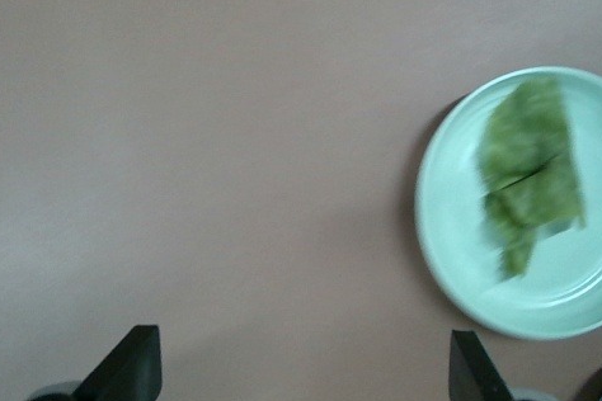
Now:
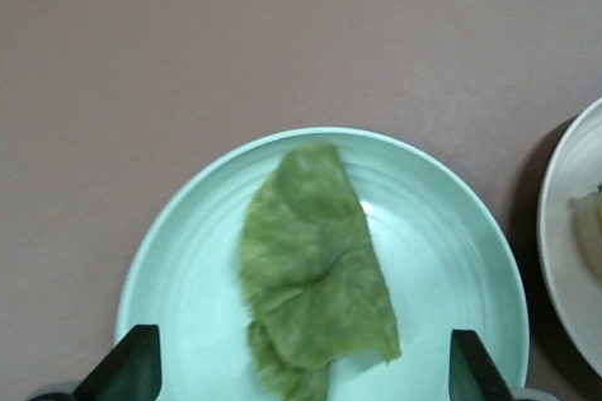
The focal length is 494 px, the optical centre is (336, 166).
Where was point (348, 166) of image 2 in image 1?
[562, 95]
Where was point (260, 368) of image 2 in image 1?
[497, 223]
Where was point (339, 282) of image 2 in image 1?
[555, 174]
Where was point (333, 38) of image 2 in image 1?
out of view
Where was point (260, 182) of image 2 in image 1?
[499, 101]
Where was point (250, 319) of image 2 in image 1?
[487, 192]
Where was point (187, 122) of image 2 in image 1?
[446, 53]
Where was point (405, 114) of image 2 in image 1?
[599, 58]
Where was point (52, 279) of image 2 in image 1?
[360, 155]
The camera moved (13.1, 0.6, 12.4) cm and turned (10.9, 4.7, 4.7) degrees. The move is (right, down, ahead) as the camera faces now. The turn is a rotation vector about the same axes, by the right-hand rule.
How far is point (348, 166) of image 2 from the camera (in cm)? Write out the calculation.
In image 1: (562, 95)
Lens distortion: small
Corrected for the turn = (562, 95) rotated by (-10.9, -4.7, -4.7) degrees = (510, 174)
Disparity in x = 510 - 348 = 162 px
Pixels from centre = 510 - 336 = 174 px
Depth = (focal length · move right - pixels from centre · move ahead) / disparity = (494 · 13.1 - 174 · 12.4) / 162 = (6471.4 - 2157.6) / 162 = 4313.8 / 162 = 26.6 cm
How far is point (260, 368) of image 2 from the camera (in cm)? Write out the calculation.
In image 1: (497, 223)
Lens distortion: small
Corrected for the turn = (497, 223) rotated by (-10.9, -4.7, -4.7) degrees = (466, 307)
Disparity in x = 466 - 260 = 206 px
Pixels from centre = 466 - 336 = 130 px
Depth = (focal length · move right - pixels from centre · move ahead) / disparity = (494 · 13.1 - 130 · 12.4) / 206 = (6471.4 - 1612) / 206 = 4859.4 / 206 = 23.6 cm
